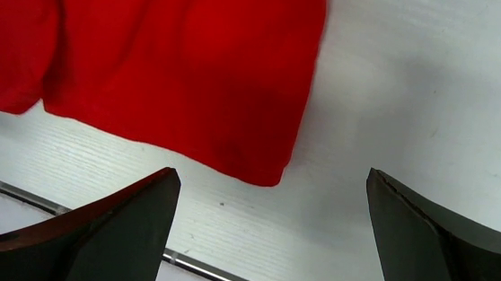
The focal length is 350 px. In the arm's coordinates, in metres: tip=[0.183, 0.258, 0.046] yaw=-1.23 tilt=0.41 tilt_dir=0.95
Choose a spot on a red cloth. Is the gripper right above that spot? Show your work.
Red cloth: pixel (184, 21)
Going straight down, the gripper lands at: (291, 137)
Gap right in the image ~ -0.050 m
Gap up in the image ~ 0.054 m
Image right, in the arm's axes = (cos(yaw), sin(yaw)) = (cos(-1.23), sin(-1.23)) = (0.334, -0.942)
Image up, in the arm's axes = (-sin(yaw), cos(yaw)) = (0.942, 0.334)
Move = gap right * image right + gap up * image up = -0.050 * (0.334, -0.942) + 0.054 * (0.942, 0.334) = (0.034, 0.065) m
Goal = tip + move = (0.183, 0.258) + (0.034, 0.065) = (0.217, 0.323) m
Length of the move = sqrt(0.034**2 + 0.065**2) = 0.073 m
Lined up (within 0.02 m)? 0.073 >= 0.02, so no
